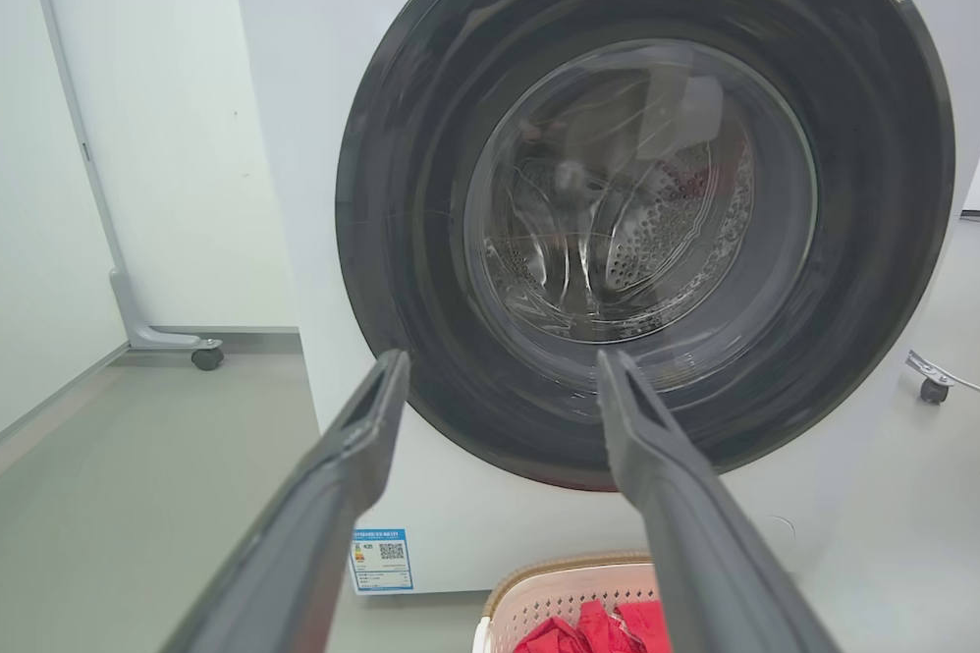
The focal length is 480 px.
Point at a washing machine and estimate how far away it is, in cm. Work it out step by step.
Position in the image: (639, 164)
Endpoints: (296, 283), (929, 283)
Apparent size = 929 - 296 = 633 px
True size: about 53.8 cm
Distance = focal length * true size / apparent size = 480 * 53.8 / 633 = 40.8 cm
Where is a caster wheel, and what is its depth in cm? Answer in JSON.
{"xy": [207, 358], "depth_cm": 114.2}
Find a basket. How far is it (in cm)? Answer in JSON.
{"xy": [543, 591], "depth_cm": 50.0}
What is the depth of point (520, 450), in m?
0.454
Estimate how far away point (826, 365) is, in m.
0.434
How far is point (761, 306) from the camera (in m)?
0.441
